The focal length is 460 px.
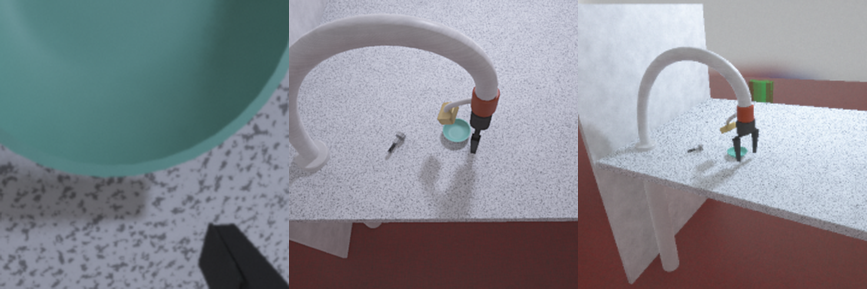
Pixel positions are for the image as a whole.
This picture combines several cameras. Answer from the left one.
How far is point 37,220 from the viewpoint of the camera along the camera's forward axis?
0.416ft

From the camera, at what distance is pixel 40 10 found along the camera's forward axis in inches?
3.79

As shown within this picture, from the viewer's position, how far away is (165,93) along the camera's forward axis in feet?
0.356

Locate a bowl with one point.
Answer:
(112,15)

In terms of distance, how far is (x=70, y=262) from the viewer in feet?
0.450

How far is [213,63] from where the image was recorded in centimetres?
10.7
